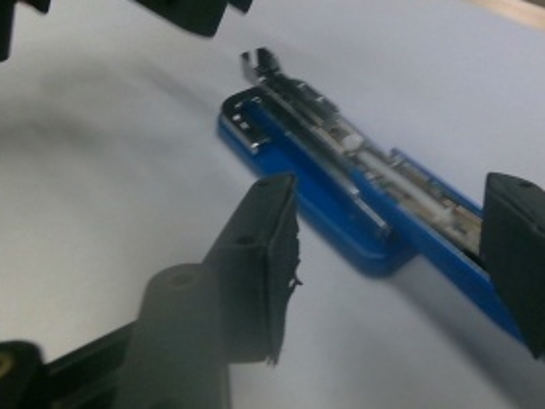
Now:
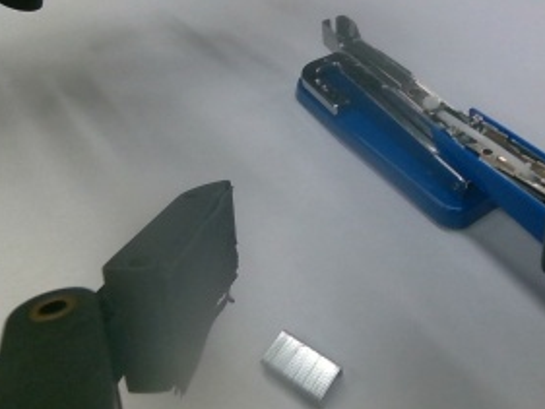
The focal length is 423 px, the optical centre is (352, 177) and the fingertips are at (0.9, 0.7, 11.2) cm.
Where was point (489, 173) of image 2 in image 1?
[410, 220]
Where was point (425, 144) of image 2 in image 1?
[347, 186]
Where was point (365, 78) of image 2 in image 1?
[286, 115]
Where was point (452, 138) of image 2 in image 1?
[372, 182]
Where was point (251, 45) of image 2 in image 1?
[172, 79]
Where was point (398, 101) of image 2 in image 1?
[318, 141]
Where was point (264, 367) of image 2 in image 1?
out of view
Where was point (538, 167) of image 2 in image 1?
[458, 213]
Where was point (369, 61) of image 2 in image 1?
[290, 96]
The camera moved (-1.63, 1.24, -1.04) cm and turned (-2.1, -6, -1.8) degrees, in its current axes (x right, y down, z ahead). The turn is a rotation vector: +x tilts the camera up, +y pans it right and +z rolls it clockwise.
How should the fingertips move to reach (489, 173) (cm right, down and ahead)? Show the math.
Same point in image 1: (410, 220)
Lens distortion: small
Corrected for the turn = (410, 220) rotated by (2.1, 6, 1.8) degrees = (455, 208)
Shift in y = 208 - 173 = 35 px
Pixels from centre = 208 - 177 = 31 px
Depth = (focal length * move down - pixels from centre * move ahead) / shift = (423 * 1.24 - 31 * (-1.04)) / 35 = (524.52 - (-32.24)) / 35 = 556.76 / 35 = 15.9 cm
Right of the camera = (x - centre x) * depth / focal length = (489 - 352) * 15.9 / 423 = 5.1 cm
Down from the camera = (y - centre y) * depth / focal length = (173 - 177) * 15.9 / 423 = -0.2 cm
Offset = (right, down, depth) - fingertips = (5.1, -0.2, 15.9) - (0.9, 0.7, 11.2) = (4.2, -0.9, 4.7) cm
Would closing now pinch that exact spot? no
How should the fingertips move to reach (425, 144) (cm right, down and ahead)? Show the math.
Same point in image 1: (347, 186)
Lens distortion: small
Corrected for the turn = (347, 186) rotated by (2.1, 6, 1.8) degrees = (391, 171)
Shift in x = 391 - 425 = -34 px
Pixels from centre = 391 - 352 = 39 px
Depth = (focal length * move right - pixels from centre * move ahead) / shift = (423 * (-1.63) - 39 * (-1.04)) / (-34) = (-689.49 - (-40.56)) / (-34) = -648.93 / (-34) = 19.1 cm
Right of the camera = (x - centre x) * depth / focal length = (425 - 352) * 19.1 / 423 = 3.3 cm
Down from the camera = (y - centre y) * depth / focal length = (144 - 177) * 19.1 / 423 = -1.5 cm
Offset = (right, down, depth) - fingertips = (3.3, -1.5, 19.1) - (0.9, 0.7, 11.2) = (2.4, -2.2, 7.9) cm
Would closing now pinch that exact spot? no
